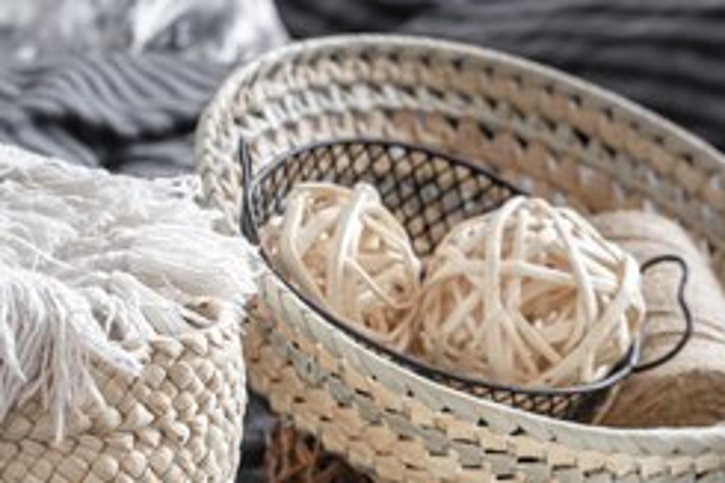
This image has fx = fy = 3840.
(1) Looking at the picture, what's the actual width of the decorative rattan ball near x=528, y=297? Answer in m.
Solution: ~0.09 m.
(2) quick check: the decorative rattan ball near x=528, y=297 or the woven basket near x=551, y=167 closer to cam?
Solution: The decorative rattan ball.
